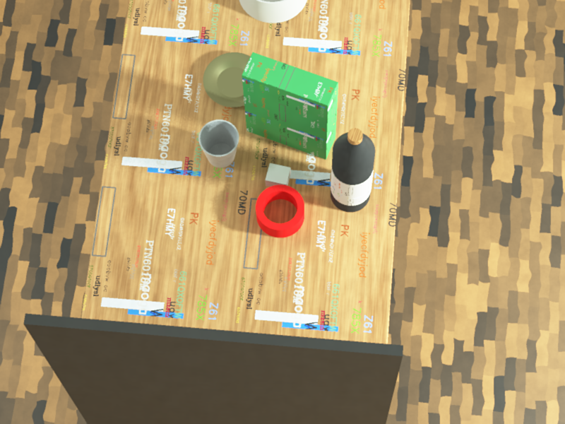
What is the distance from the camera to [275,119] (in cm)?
299.4

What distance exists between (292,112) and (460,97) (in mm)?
1210

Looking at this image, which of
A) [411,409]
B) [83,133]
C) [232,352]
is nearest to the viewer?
[232,352]

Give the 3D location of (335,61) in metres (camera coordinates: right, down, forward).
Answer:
(0.121, -0.345, 3.177)

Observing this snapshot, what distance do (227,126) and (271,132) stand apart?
102 millimetres

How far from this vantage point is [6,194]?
3.930 meters

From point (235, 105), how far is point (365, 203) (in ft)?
1.229

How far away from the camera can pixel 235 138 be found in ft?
9.966

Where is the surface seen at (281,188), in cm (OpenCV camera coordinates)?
(-0.2, -5.2, 301.0)

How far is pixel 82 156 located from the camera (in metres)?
3.971

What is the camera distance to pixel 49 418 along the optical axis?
369.0 centimetres

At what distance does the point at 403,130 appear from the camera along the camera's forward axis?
3.988m

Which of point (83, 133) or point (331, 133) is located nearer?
point (331, 133)

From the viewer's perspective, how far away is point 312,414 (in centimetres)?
290.8

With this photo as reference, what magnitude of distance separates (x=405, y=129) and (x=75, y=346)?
1668 millimetres

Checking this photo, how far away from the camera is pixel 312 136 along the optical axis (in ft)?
9.846
